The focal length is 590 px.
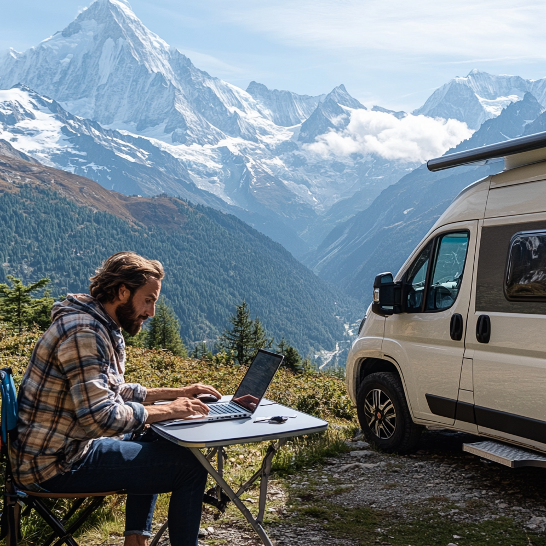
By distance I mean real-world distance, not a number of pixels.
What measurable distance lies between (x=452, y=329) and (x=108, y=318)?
11.6 feet

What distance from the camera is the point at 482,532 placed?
15.3ft

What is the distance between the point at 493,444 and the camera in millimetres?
5232

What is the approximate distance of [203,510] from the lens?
511 cm

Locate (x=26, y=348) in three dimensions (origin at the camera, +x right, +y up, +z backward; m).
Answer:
(-5.06, -1.55, -12.05)

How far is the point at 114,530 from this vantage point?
4.62 m

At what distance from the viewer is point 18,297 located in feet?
90.2

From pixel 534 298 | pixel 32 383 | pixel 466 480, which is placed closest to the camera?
pixel 32 383

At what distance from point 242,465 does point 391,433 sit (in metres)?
1.76

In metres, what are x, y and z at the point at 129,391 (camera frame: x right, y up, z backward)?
(-0.91, -0.75, -3.72)

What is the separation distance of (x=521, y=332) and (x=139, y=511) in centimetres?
335

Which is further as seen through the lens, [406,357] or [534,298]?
[406,357]

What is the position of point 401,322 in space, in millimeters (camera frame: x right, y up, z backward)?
(1418, -550, -6483)

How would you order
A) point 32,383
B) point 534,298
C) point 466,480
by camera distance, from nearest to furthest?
point 32,383, point 534,298, point 466,480

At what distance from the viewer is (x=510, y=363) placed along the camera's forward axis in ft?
16.6

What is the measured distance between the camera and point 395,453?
6.77 m

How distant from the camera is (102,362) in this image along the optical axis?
3277 mm

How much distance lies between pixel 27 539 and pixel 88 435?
5.91 ft

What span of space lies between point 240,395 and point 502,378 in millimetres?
2427

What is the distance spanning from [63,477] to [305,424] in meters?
1.45

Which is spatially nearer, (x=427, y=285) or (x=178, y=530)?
(x=178, y=530)

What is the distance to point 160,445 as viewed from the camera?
3581 mm

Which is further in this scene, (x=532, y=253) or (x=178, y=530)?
(x=532, y=253)
